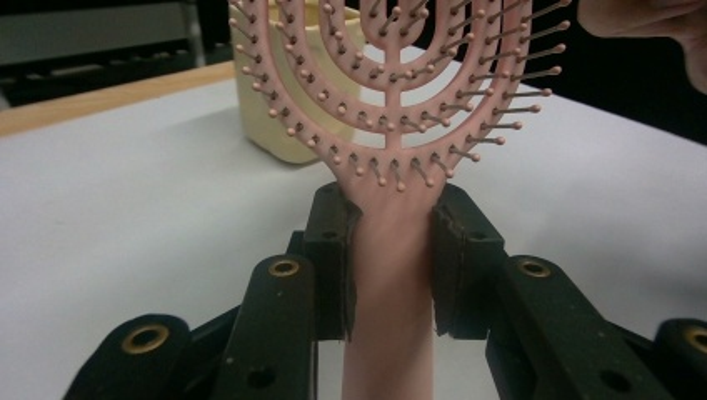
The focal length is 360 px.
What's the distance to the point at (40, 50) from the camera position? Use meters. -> 1.313 m.
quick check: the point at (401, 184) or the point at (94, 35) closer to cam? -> The point at (401, 184).
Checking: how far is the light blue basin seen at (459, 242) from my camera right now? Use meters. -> Not in this picture.
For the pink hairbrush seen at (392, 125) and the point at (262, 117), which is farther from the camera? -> The point at (262, 117).
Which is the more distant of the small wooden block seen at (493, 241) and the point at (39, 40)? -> Not in this picture.
